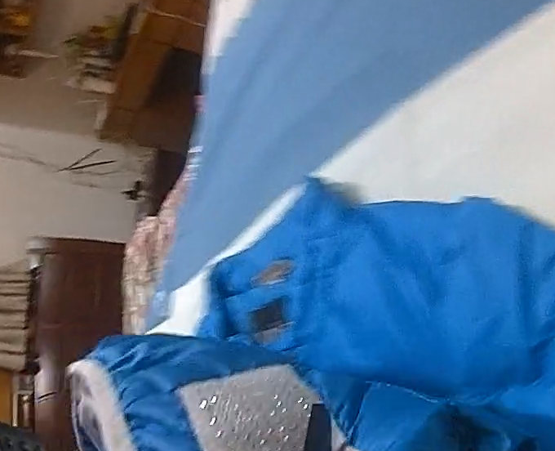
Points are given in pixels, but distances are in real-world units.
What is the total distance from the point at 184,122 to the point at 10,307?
1.409 metres

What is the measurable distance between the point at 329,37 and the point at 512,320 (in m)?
0.291

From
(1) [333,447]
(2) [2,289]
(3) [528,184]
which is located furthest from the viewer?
(2) [2,289]

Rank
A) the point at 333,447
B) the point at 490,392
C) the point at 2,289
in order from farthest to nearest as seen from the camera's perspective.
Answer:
the point at 2,289, the point at 490,392, the point at 333,447

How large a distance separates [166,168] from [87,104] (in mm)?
755

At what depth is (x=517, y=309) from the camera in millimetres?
159

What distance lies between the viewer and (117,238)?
9.011 ft

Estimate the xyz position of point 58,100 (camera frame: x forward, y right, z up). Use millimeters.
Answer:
(2850, -1371, 790)

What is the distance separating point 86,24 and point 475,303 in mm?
3099

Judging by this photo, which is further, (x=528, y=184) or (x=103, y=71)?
(x=103, y=71)

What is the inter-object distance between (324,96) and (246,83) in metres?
0.181

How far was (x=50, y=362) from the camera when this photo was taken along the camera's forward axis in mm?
2275

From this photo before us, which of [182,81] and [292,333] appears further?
[182,81]

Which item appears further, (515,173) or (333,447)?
(515,173)

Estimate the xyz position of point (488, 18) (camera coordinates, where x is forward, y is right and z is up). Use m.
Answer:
(0.233, 0.106, 0.113)

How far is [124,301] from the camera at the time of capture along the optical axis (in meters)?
2.460

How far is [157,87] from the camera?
2.630 meters

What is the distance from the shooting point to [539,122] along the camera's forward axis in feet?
0.641

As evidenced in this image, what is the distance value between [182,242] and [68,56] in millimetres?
2677

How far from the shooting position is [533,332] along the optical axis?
152 millimetres

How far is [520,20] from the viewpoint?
0.213 metres

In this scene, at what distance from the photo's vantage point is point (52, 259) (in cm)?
245.3

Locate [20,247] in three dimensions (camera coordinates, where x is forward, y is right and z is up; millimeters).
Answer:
(2462, -1393, -79)
